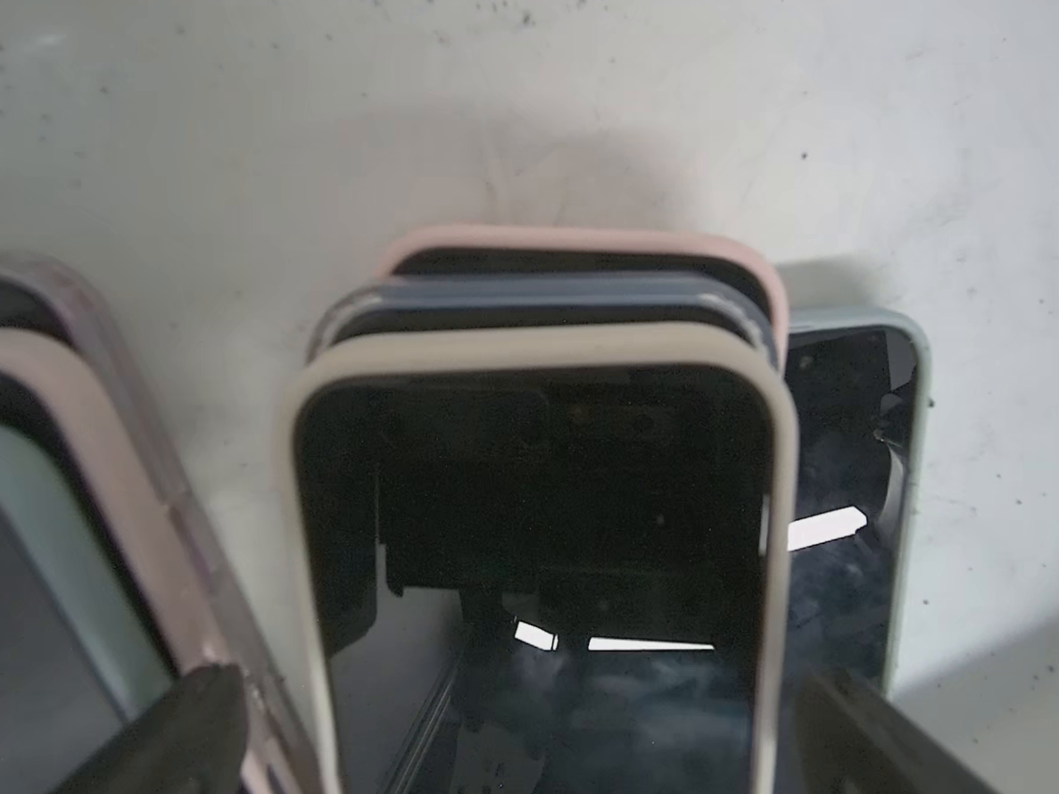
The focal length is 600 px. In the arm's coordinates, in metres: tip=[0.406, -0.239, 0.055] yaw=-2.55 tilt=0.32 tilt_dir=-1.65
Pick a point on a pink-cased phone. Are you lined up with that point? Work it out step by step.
Pink-cased phone: at (454, 235)
Going straight down, the gripper lands at: (466, 549)
Error right in the image ~ -0.002 m
Error up in the image ~ 0.064 m
Image right, in the arm's axes = (cos(yaw), sin(yaw)) = (cos(-2.55), sin(-2.55)) = (-0.830, -0.558)
Image up, in the arm's axes = (-sin(yaw), cos(yaw)) = (0.558, -0.830)
Move = error right * image right + error up * image up = -0.002 * (-0.830, -0.558) + 0.064 * (0.558, -0.830) = (0.037, -0.052) m
Goal = tip + move = (0.406, -0.239) + (0.037, -0.052) = (0.443, -0.291) m
Length of the move = sqrt(0.037**2 + (-0.052)**2) = 0.064 m
Lined up (within 0.02 m)? 0.064 >= 0.02, so no
